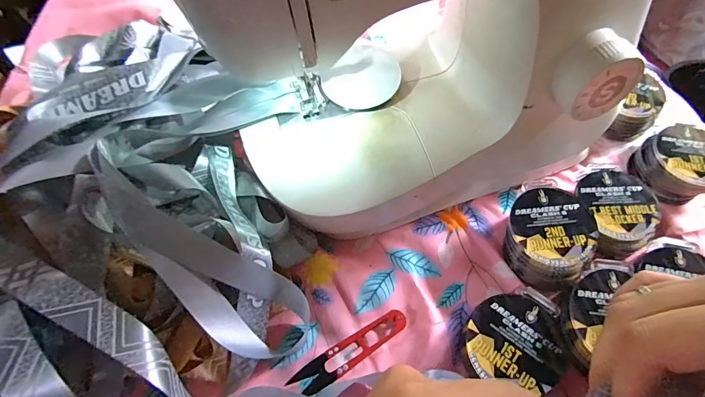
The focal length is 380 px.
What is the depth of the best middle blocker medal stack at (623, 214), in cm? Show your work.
Edge pixels: (599, 169), (631, 255)
True size ≈ 8.8 cm
Size in pixels = √((631 − 599)² + (255 − 169)²) = 92 px
Distance from the camera = focal length × true size ÷ size in pixels = 380 × 8.8 ÷ 92 = 36.3 cm
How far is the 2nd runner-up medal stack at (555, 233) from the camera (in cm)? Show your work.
Edge pixels: (549, 187), (549, 291)
True size ≈ 9.5 cm
Size in pixels = 291 − 187 = 104 px
Distance from the camera = focal length × true size ÷ size in pixels = 380 × 9.5 ÷ 104 = 34.7 cm
